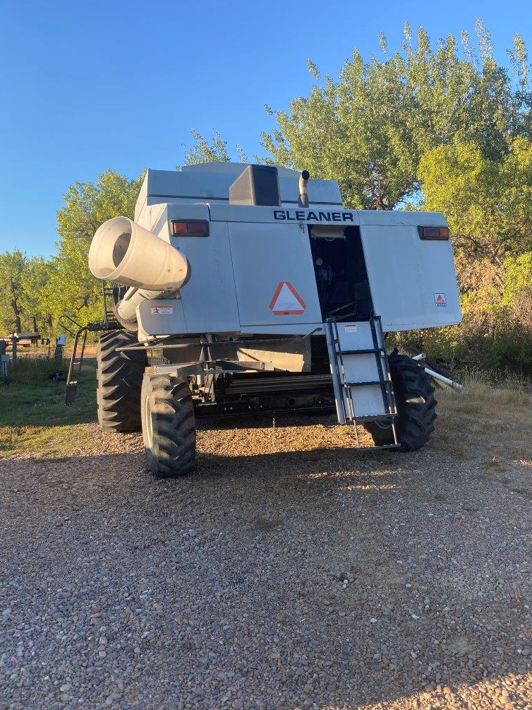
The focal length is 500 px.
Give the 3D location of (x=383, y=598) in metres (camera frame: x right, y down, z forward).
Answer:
(0.66, 1.37, 2.85)

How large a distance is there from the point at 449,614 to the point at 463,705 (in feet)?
2.16

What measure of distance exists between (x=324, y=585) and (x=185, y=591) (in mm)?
826

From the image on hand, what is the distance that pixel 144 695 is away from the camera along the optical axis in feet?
6.95

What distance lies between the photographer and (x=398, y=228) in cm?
510

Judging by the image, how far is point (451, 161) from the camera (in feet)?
44.1

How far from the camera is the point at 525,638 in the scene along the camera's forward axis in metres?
2.45

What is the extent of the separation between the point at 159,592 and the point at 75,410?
23.1 ft

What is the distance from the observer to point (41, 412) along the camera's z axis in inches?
363

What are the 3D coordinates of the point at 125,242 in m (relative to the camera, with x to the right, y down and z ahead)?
(-1.12, -0.89, 4.02)

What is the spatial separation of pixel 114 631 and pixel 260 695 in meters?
0.87

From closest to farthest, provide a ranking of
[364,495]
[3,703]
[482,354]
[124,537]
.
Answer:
[3,703]
[124,537]
[364,495]
[482,354]

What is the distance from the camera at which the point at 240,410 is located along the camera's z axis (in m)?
5.26

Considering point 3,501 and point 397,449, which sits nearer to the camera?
point 3,501

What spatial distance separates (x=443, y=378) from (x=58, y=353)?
11.5 metres

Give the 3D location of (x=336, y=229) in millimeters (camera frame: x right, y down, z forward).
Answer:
(688, -1231, 4953)

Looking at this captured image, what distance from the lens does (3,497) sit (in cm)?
468

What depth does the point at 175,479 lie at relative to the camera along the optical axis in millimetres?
4929

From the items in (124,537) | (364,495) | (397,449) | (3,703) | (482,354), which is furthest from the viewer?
(482,354)

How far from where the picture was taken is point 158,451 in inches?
184

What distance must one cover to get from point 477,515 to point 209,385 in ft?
8.77

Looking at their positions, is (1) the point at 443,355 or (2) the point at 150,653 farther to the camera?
(1) the point at 443,355
